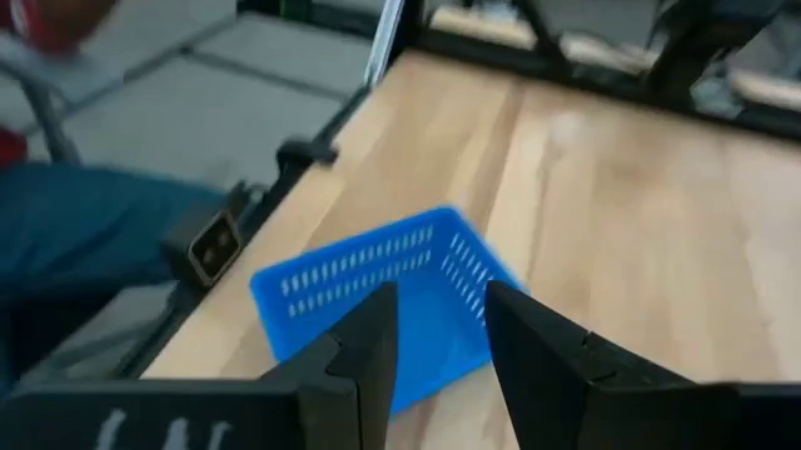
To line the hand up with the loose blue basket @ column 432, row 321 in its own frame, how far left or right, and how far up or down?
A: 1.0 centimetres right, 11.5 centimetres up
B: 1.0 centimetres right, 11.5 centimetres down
B: 1.0 centimetres right, 11.5 centimetres down
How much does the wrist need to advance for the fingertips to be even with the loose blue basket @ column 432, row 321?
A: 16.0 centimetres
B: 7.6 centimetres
A: 16.0 centimetres
